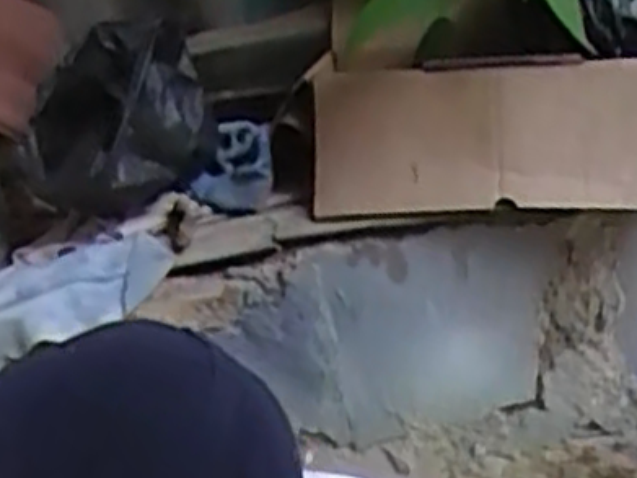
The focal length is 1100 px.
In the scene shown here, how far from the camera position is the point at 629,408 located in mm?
1000

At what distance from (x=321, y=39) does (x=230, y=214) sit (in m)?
0.225

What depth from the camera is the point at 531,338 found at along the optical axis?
3.156ft

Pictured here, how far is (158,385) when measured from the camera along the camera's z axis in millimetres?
413

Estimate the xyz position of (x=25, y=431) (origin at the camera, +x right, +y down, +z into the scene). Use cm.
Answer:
(-10.8, 7.1, 41.7)

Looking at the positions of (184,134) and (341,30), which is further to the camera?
(341,30)

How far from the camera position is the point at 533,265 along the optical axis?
3.065 ft

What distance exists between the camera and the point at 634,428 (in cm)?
99.9

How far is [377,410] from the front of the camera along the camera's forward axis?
3.146 feet

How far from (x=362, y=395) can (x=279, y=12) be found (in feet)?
1.406

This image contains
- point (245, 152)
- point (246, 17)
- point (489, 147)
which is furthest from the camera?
point (246, 17)

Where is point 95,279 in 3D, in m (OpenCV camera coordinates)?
(-0.181, 0.033, 0.914)

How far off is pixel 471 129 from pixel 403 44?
133 mm

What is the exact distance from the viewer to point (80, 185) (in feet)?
3.163

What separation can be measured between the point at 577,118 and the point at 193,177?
0.332 metres

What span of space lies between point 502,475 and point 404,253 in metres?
0.230

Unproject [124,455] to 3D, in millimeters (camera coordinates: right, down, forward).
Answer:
(-69, 78, 404)

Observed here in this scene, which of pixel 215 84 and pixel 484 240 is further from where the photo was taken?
pixel 215 84

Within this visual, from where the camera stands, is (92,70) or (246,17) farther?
(246,17)

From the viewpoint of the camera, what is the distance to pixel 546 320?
962mm

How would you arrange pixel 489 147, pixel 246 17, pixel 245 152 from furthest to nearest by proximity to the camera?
pixel 246 17 → pixel 245 152 → pixel 489 147

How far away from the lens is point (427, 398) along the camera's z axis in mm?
965

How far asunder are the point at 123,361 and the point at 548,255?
576 millimetres
